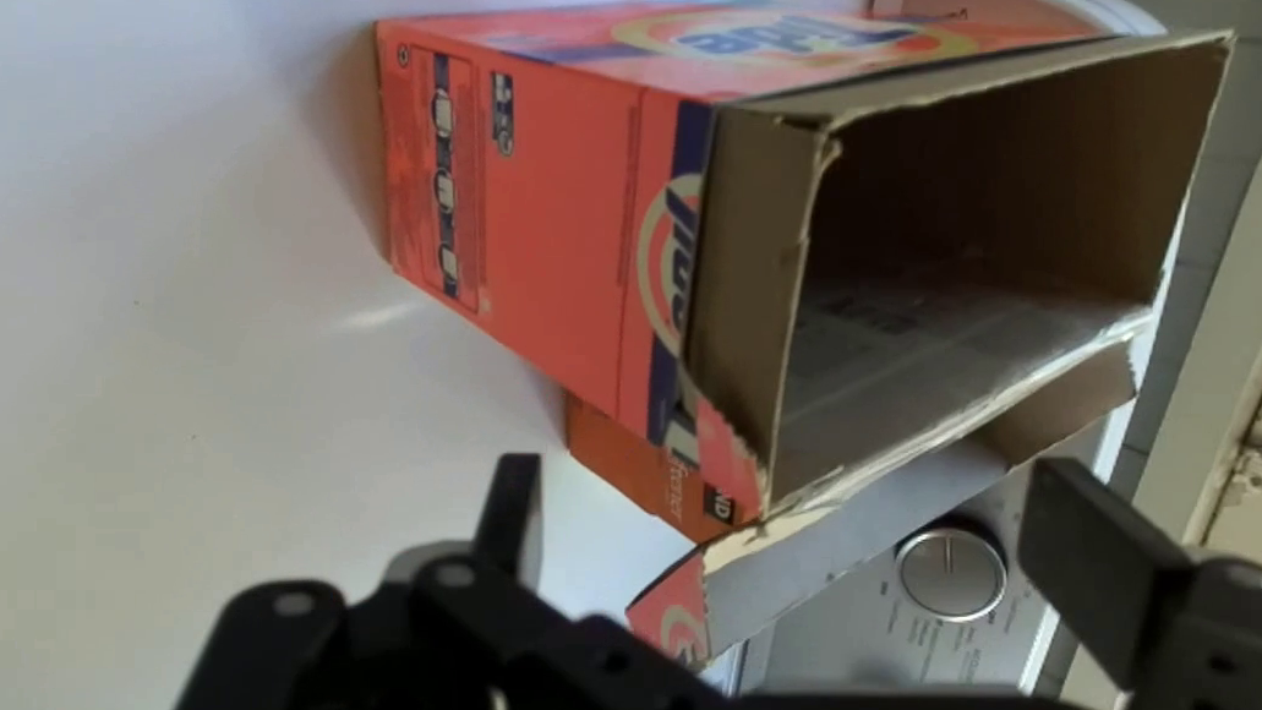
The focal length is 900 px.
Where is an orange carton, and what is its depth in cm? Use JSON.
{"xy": [797, 217], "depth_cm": 20.5}
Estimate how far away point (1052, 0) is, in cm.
42.8
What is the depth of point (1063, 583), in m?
0.146
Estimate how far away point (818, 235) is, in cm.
43.0
